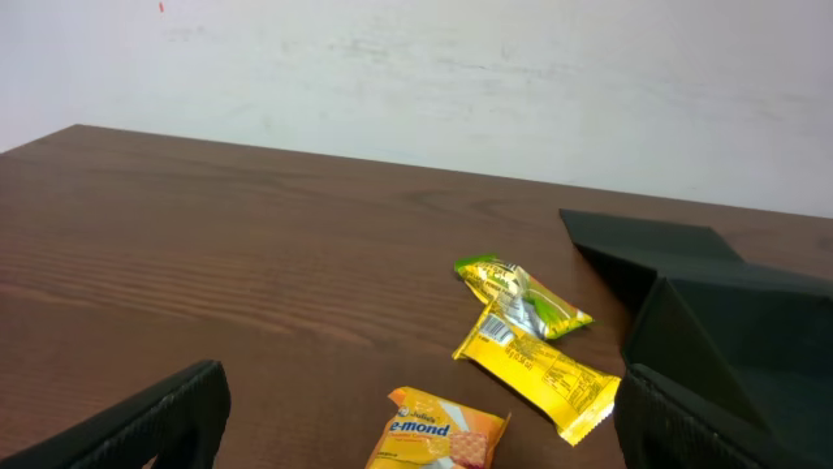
**Toward the green packet near [499, 280] in the image: is the yellow snack packet near [565, 386] moved up or down?**
Up

**In image terms, is the needed movement of the yellow snack packet near [565, 386] to the left or to the right to align it with the gripper?**
Left

**Should the robot shift its gripper right or left to make more space between the gripper and the green packet near [499, 280]?**
Left

